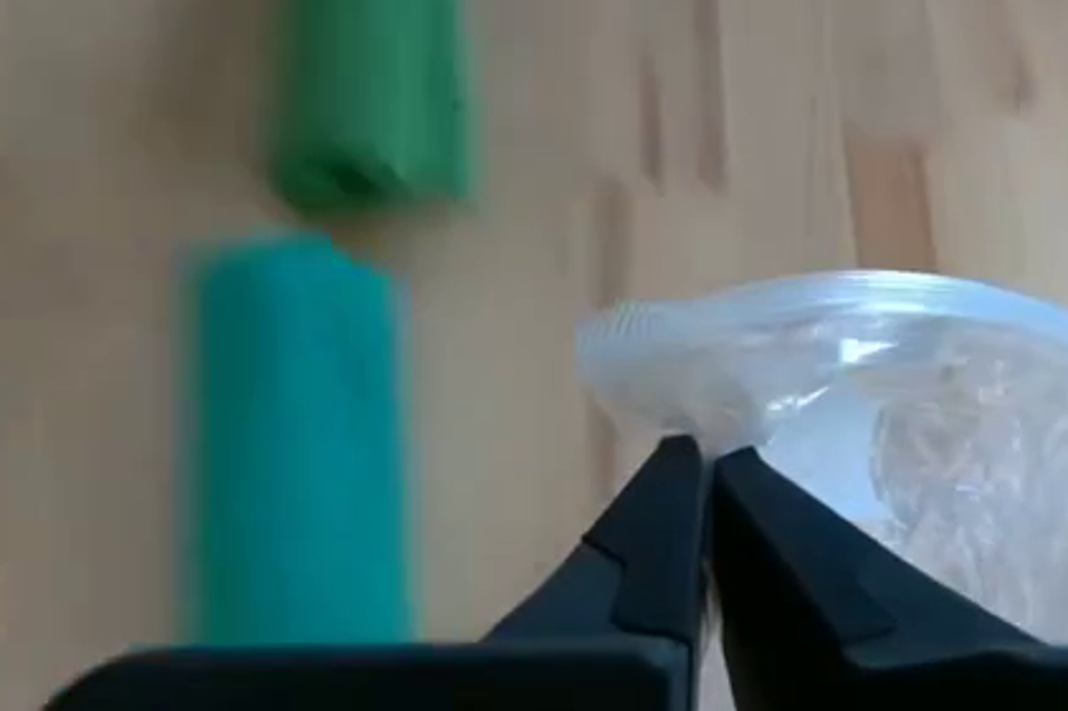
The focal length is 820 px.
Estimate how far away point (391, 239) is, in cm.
23.1
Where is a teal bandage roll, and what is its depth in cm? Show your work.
Pixel: (297, 552)
Endpoints: (191, 441), (401, 441)
Size in the image = 401 − 191 = 210 px
Physical size ≈ 4.7 cm
Depth = focal length × physical size / size in the image = 820 × 4.7 / 210 = 18.4 cm
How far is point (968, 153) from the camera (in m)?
0.29
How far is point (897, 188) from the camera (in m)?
0.28
